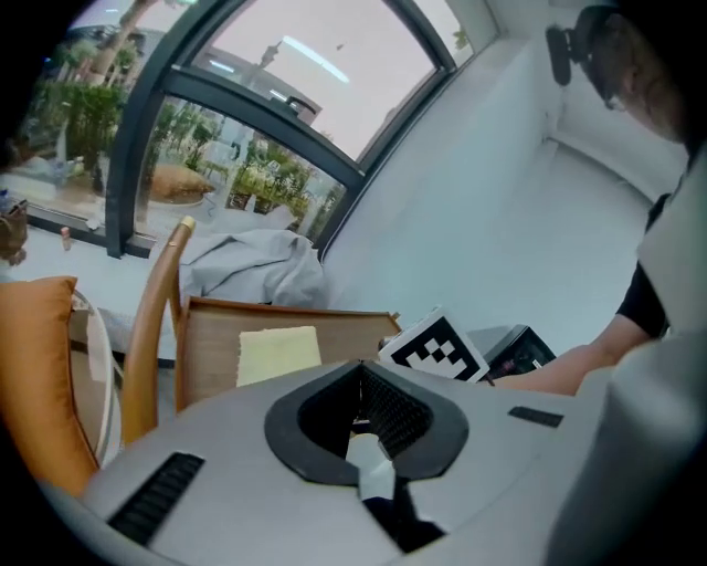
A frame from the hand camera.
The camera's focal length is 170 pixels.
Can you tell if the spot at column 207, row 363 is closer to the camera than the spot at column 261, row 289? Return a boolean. True
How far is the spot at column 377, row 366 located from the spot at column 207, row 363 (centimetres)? 26.8 cm.
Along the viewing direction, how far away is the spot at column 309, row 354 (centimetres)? 17.7 cm.
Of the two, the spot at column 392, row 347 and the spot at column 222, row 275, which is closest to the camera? The spot at column 392, row 347.
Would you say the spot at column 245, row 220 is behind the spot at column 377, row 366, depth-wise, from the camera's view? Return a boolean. True
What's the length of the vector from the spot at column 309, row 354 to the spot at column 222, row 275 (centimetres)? 49.0 cm.
